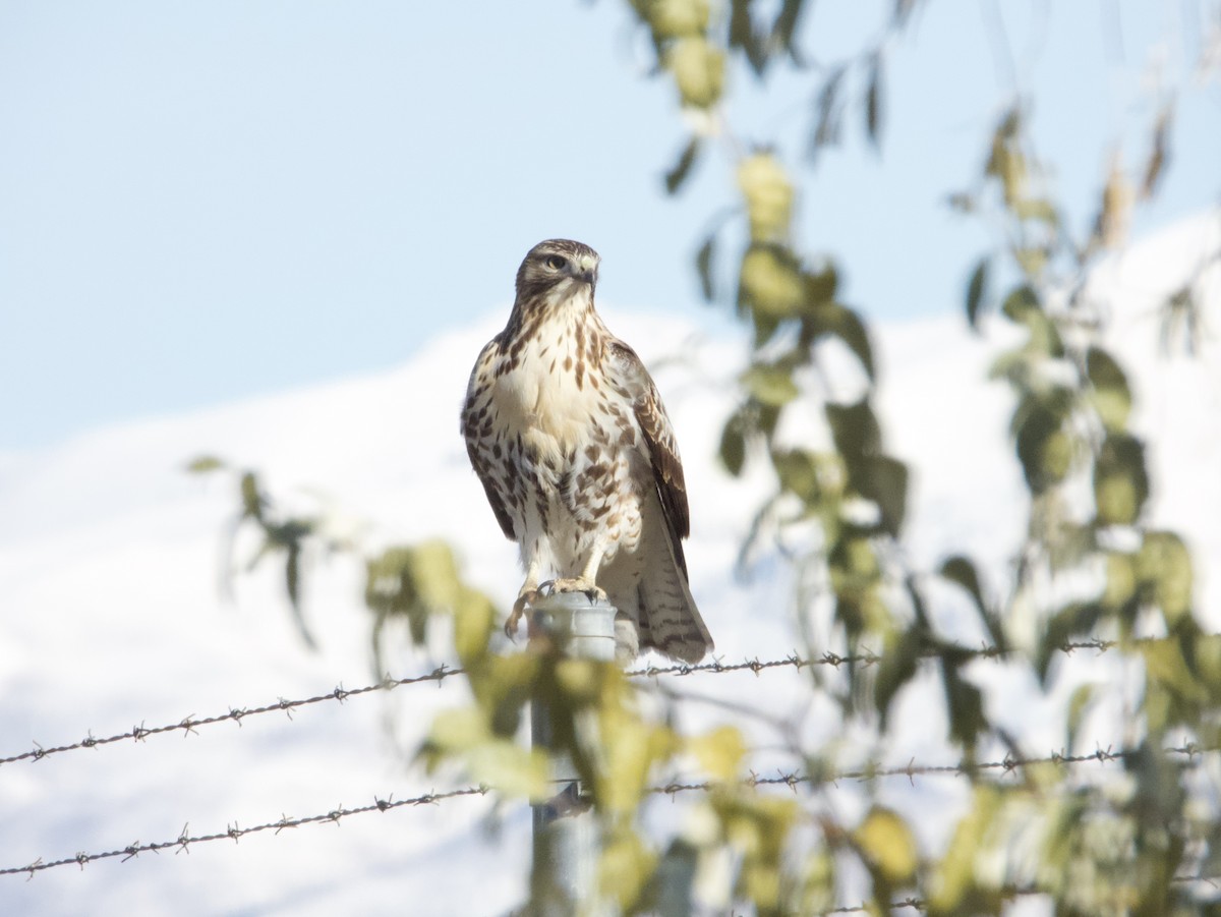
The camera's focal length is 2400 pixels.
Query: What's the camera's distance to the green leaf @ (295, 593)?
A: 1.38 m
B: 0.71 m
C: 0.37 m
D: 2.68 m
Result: A
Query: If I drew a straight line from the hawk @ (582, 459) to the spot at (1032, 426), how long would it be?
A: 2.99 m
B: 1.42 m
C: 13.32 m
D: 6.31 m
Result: B
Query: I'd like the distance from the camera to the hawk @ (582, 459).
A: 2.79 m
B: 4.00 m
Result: A
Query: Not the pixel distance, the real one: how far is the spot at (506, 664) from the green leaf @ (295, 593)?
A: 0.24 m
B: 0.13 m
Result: B
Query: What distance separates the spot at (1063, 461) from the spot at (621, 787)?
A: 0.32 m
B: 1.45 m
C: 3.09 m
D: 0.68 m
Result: A
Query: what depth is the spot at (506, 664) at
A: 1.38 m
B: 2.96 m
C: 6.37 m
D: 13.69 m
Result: A
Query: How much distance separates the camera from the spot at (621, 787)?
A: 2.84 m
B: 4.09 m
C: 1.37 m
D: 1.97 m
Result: C
